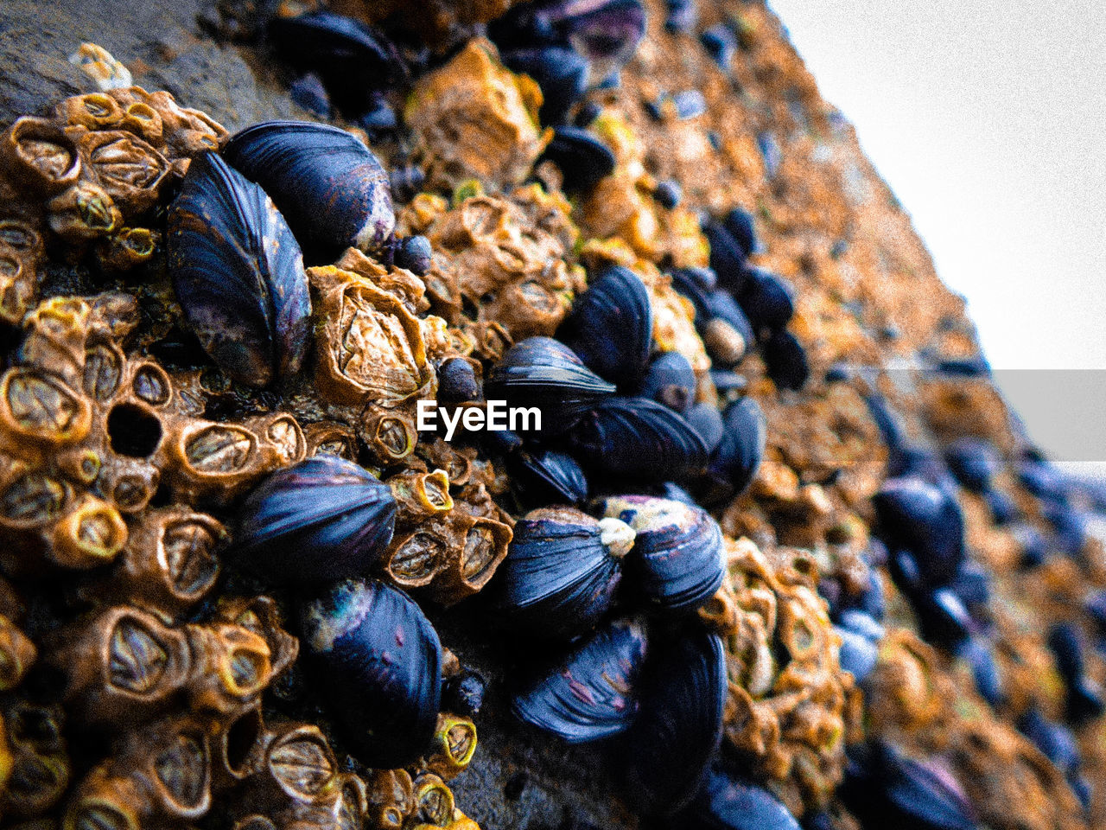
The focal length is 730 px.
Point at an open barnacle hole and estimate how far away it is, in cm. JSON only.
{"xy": [451, 746], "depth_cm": 7.2}
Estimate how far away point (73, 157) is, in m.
0.07
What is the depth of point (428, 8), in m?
0.11
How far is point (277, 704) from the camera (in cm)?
6.4
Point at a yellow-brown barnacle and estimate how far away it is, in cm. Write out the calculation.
Position in the image: (477, 119)
Edge pixels: (447, 63), (511, 182)
Apparent size = sqrt((511 - 447)^2 + (182 - 63)^2) = 135 px
Actual size ≈ 2.1 cm
Depth = focal length * actual size / apparent size = 730 * 2.1 / 135 = 11.4 cm
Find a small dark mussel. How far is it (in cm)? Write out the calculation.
Position in the image: (238, 273)
Edge pixels: (198, 156), (273, 379)
Apparent size = sqrt((273 - 198)^2 + (379 - 156)^2) = 235 px
Actual size ≈ 2.2 cm
Depth = focal length * actual size / apparent size = 730 * 2.2 / 235 = 6.8 cm
